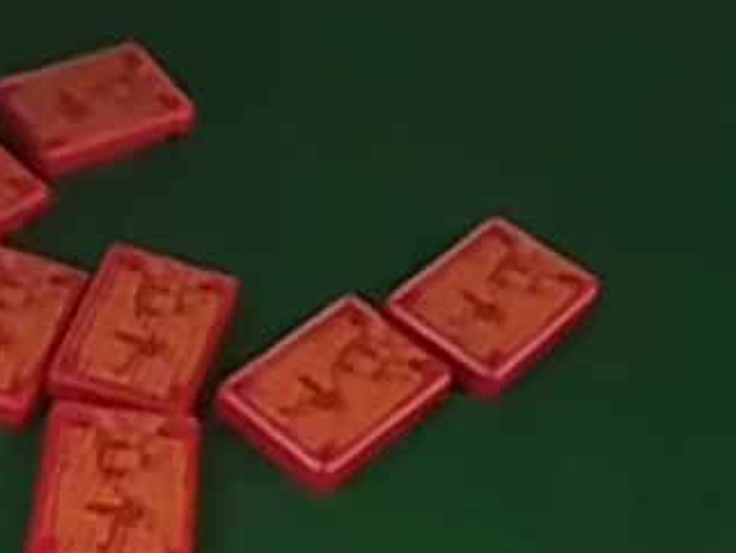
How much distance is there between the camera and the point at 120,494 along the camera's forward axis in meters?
0.604

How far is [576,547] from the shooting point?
788 millimetres

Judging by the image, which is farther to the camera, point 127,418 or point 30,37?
point 30,37

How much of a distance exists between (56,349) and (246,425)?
78 millimetres

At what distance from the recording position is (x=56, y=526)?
0.583 meters

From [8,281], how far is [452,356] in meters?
0.176

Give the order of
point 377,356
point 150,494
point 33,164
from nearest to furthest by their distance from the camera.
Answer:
point 150,494
point 377,356
point 33,164

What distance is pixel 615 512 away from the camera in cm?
77.1

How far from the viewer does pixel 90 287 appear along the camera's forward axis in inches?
26.70

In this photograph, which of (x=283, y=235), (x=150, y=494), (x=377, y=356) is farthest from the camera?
(x=283, y=235)

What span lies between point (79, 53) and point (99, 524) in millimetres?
283

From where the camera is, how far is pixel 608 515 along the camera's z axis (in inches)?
30.44

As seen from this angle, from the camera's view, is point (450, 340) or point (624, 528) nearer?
point (450, 340)

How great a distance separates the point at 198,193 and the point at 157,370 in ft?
0.618

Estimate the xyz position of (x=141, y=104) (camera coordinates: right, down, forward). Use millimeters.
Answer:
(-102, -78, 776)

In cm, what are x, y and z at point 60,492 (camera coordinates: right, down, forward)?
(-10.5, 7.4, 59.0)

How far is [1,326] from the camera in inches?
25.80

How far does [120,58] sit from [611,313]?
0.253m

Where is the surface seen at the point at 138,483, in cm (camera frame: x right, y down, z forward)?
(-8.1, 7.3, 60.8)

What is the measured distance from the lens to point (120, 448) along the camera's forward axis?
619 mm

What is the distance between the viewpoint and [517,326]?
0.693 meters

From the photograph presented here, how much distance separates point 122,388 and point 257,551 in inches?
6.69

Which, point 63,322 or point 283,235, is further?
point 283,235
